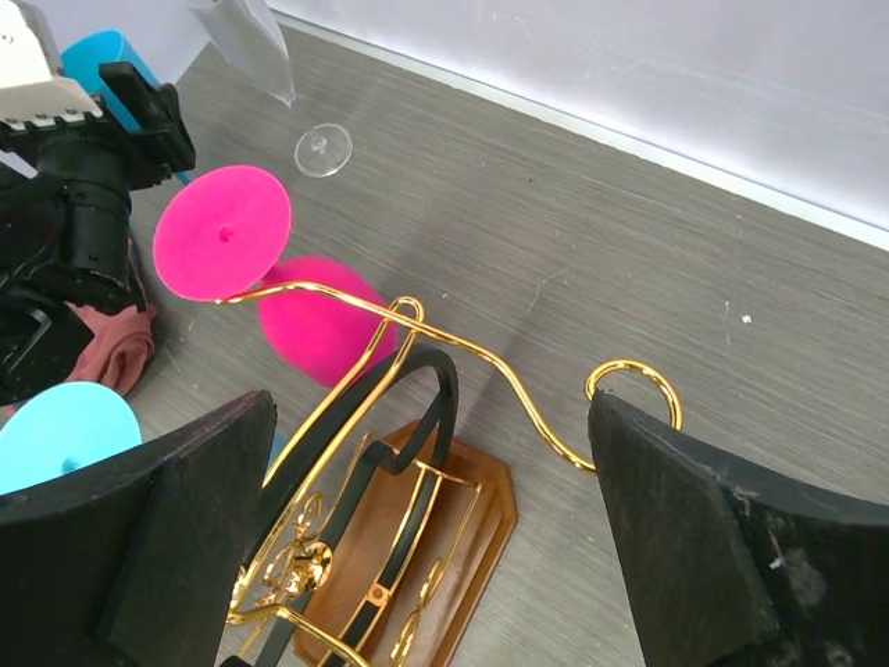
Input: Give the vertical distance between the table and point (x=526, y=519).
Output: Measured up from the table, point (x=526, y=519) is at 0 millimeters.
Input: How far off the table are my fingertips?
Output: To bring its tips level with the table, the hand must descend 329 millimeters.
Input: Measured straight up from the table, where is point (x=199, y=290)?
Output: Point (x=199, y=290) is 262 millimeters above the table.
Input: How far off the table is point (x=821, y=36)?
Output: Relative to the table, the height of point (x=821, y=36) is 144 millimeters.
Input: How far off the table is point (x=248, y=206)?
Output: Relative to the table, the height of point (x=248, y=206) is 260 millimeters.
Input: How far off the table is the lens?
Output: The camera is 473 millimeters above the table.
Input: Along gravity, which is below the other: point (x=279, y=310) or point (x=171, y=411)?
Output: Of point (x=279, y=310) and point (x=171, y=411), point (x=171, y=411) is lower.
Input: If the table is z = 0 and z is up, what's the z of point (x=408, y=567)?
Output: Relative to the table, the height of point (x=408, y=567) is 20 millimeters.
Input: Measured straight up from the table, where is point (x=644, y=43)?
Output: Relative to the table, the height of point (x=644, y=43) is 98 millimeters.
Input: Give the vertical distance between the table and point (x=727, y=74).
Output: Measured up from the table, point (x=727, y=74) is at 93 millimeters.
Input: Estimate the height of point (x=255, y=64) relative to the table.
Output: Measured up from the table, point (x=255, y=64) is at 148 millimeters.
